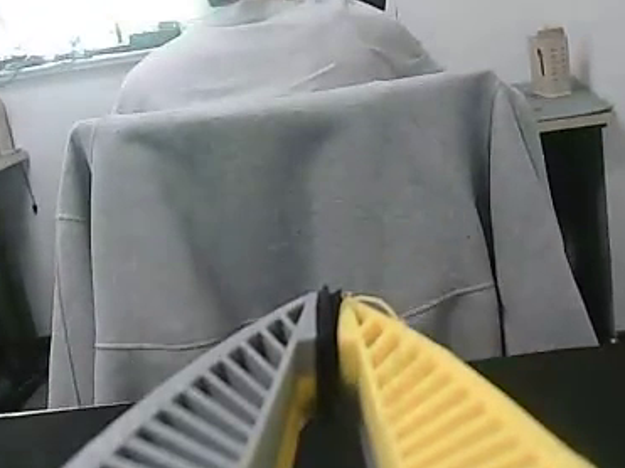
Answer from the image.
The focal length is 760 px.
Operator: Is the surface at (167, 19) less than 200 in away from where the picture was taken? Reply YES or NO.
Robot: YES
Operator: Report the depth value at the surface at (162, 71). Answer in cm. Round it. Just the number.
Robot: 103
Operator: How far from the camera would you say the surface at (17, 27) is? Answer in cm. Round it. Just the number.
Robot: 264
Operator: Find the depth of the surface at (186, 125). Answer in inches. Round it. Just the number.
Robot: 31
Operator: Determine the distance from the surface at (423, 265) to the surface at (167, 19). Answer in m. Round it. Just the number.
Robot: 2.01
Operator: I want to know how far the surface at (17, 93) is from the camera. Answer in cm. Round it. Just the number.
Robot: 260
